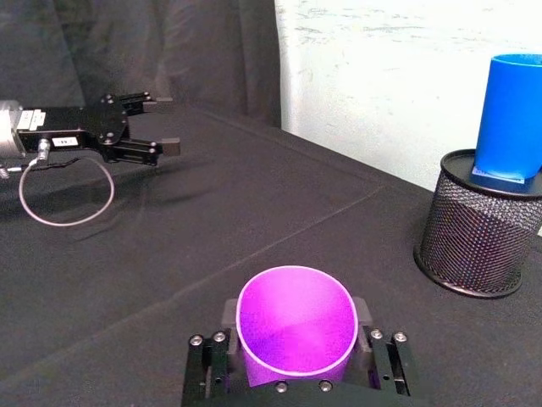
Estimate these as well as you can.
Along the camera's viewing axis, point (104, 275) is 309 mm out.
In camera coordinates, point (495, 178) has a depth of 254 mm.
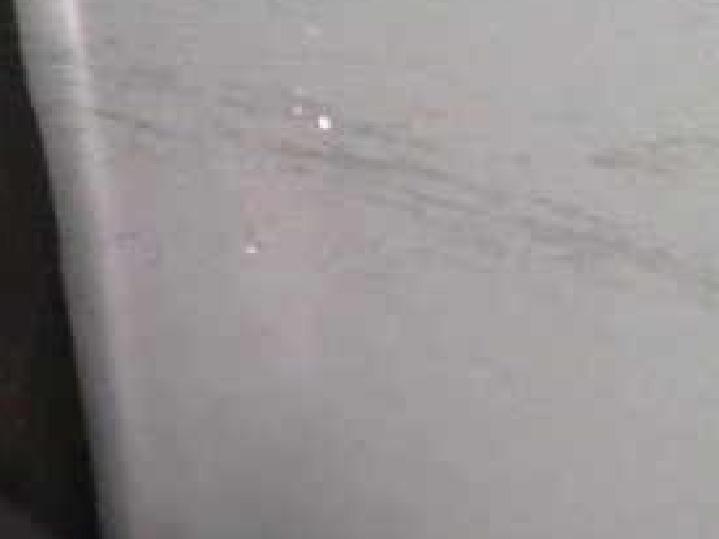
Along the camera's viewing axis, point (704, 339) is 558 mm out.
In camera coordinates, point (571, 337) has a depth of 618 mm.
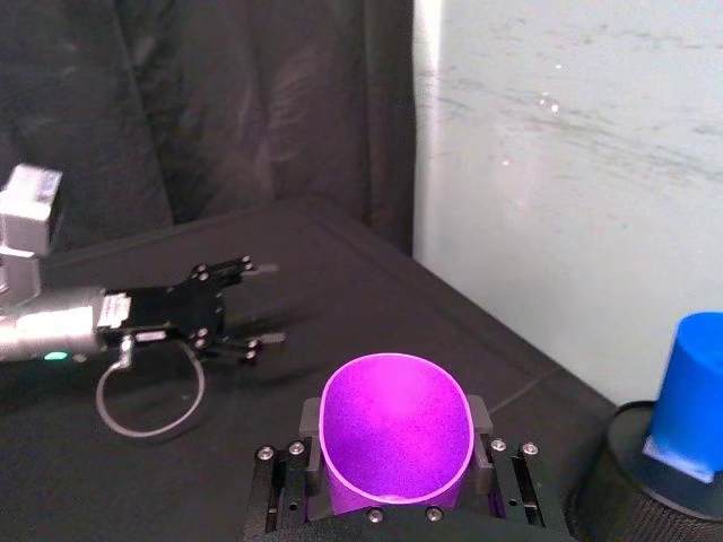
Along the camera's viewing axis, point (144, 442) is 401 mm out.
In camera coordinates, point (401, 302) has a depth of 577 mm.
